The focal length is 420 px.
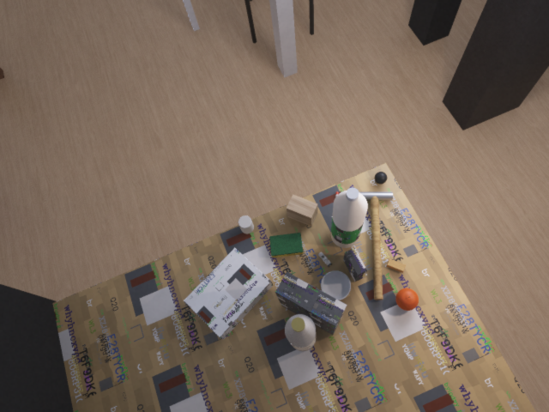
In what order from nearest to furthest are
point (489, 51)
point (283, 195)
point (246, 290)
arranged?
1. point (246, 290)
2. point (489, 51)
3. point (283, 195)

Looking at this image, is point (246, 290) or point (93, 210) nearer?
point (246, 290)

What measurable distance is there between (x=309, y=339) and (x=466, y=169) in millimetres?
1695

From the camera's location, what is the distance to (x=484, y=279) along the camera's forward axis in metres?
2.07

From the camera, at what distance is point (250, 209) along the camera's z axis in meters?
2.34

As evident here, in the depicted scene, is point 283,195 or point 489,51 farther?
point 283,195

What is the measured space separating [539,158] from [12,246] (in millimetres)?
2961

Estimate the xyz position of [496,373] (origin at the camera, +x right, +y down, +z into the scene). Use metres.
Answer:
(0.589, 0.446, 1.122)

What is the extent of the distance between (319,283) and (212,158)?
1.42 m

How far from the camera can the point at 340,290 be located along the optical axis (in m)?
1.24

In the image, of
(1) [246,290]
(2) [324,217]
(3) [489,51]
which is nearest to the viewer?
(1) [246,290]

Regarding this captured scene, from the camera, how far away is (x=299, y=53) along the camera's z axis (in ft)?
8.92

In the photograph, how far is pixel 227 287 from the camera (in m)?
1.22

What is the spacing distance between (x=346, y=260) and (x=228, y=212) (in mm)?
1217

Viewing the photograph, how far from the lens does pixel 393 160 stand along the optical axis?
2.37 meters

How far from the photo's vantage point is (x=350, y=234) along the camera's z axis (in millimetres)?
1176

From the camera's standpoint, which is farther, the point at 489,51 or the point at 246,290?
the point at 489,51

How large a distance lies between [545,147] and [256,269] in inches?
76.60

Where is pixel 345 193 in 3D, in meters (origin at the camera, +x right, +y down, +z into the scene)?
(0.178, -0.031, 1.064)

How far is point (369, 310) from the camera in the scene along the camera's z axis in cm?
121.5

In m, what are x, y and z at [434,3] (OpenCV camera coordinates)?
(0.896, -1.137, 2.366)

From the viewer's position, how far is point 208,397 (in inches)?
45.93

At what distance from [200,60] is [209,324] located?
2071 mm
